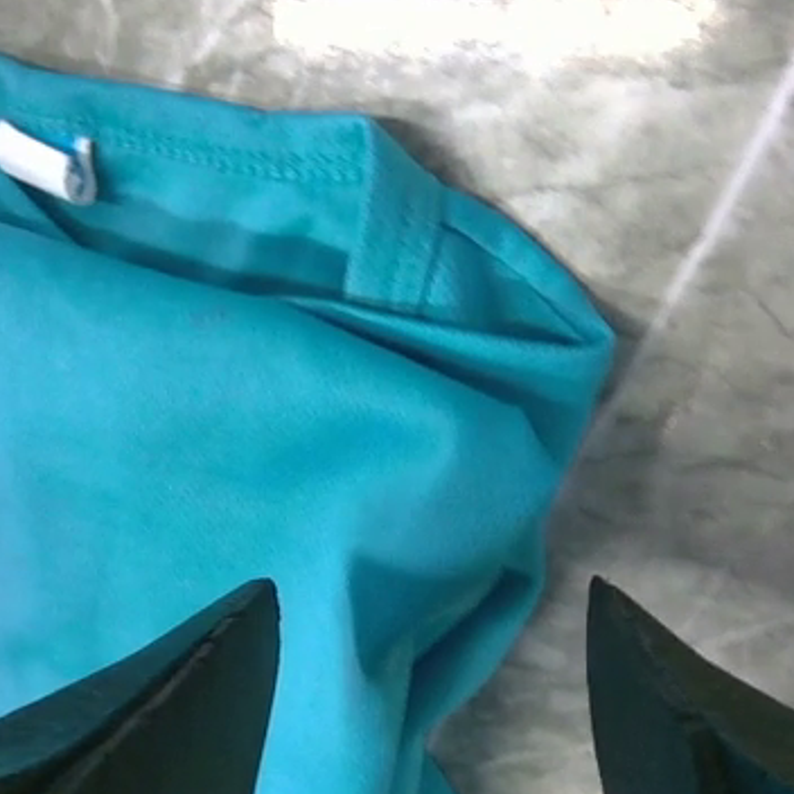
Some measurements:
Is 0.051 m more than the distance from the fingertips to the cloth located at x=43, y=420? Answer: No
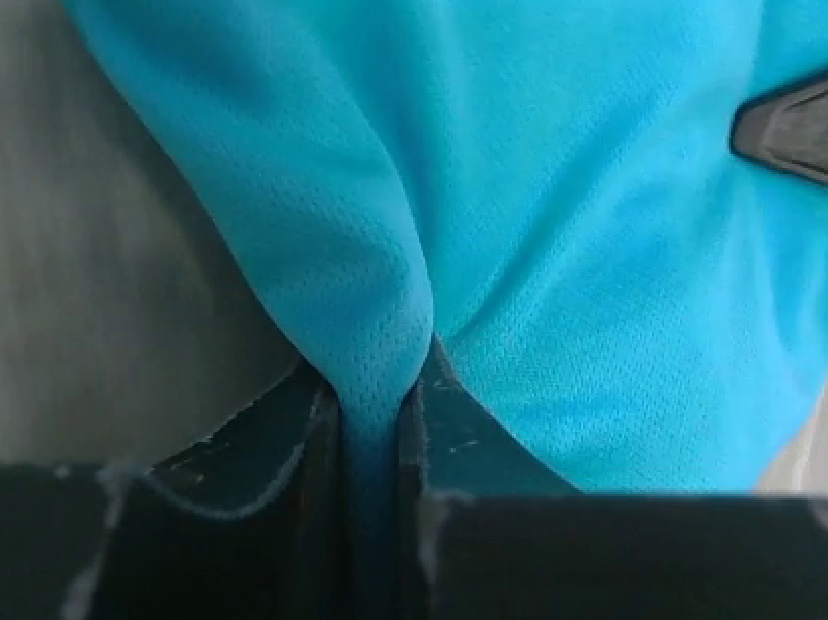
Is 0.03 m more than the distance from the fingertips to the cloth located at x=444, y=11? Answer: No
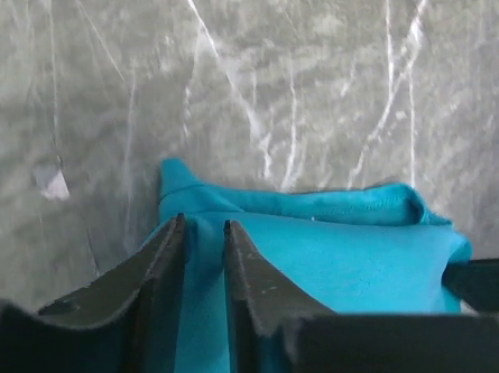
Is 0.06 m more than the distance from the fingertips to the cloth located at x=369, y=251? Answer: No
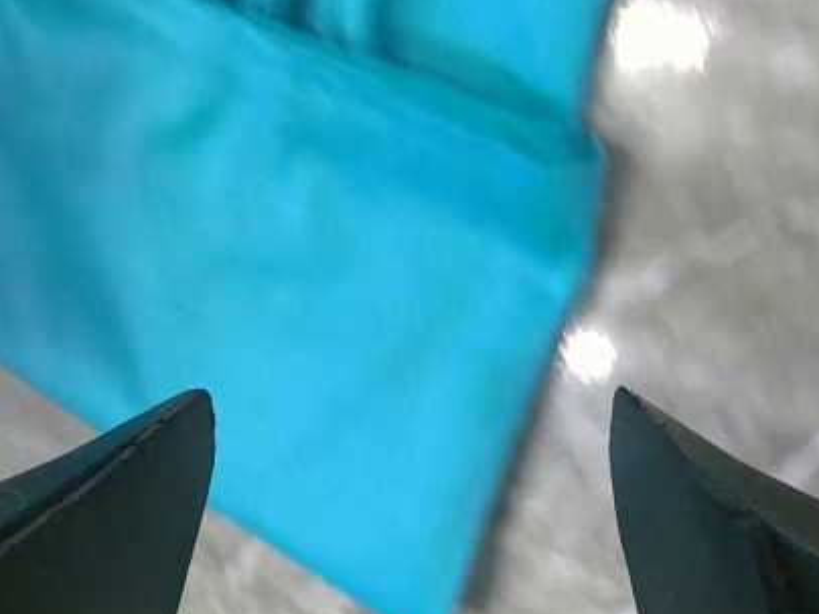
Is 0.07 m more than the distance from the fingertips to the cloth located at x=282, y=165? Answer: No
